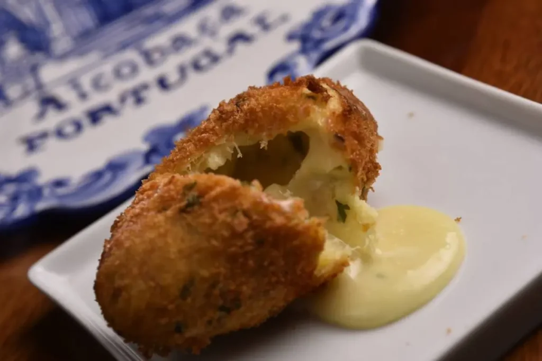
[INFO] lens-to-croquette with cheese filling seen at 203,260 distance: 177 millimeters
